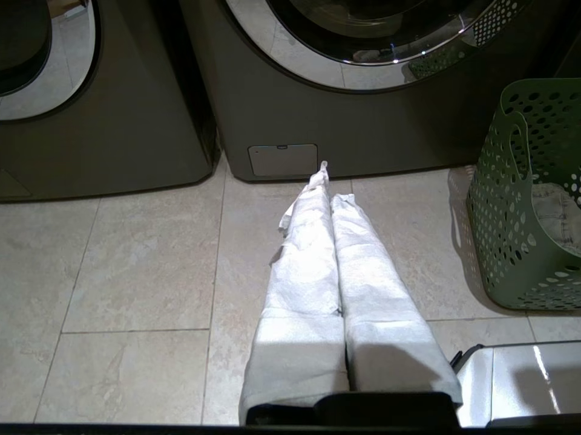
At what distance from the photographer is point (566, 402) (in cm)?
47.1

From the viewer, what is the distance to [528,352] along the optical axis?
505 millimetres

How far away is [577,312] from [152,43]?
943mm

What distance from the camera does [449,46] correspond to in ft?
2.199

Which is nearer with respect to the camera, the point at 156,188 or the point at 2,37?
the point at 2,37

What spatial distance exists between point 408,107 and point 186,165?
1.666 ft

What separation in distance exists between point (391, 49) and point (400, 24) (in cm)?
4.8

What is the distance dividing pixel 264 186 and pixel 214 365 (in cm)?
43.5

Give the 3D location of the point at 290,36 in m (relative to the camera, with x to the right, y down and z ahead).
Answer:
(-0.001, -0.294, 0.633)

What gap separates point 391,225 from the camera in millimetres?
896

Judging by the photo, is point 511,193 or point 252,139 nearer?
point 511,193

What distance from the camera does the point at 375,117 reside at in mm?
804

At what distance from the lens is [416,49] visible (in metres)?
0.679

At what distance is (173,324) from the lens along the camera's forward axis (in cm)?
80.5

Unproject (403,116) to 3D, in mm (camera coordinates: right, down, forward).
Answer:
(232, -210, 806)

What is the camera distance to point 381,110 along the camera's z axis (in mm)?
789

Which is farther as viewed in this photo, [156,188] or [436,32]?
[156,188]

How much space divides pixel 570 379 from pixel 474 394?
0.400ft

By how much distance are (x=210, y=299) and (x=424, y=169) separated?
594mm

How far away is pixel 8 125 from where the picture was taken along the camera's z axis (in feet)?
2.544

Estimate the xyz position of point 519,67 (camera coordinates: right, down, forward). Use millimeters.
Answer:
(432, -284, 732)
